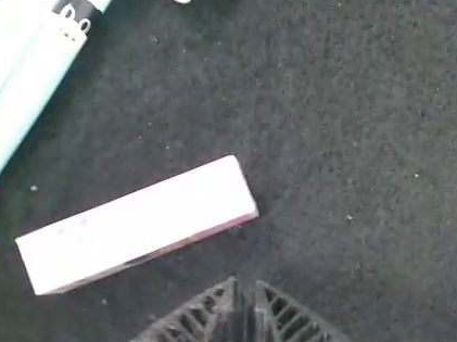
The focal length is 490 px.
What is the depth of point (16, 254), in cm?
17.4
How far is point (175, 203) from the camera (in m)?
0.16
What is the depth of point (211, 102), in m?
0.17
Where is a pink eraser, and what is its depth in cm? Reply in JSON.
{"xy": [136, 225], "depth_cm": 15.6}
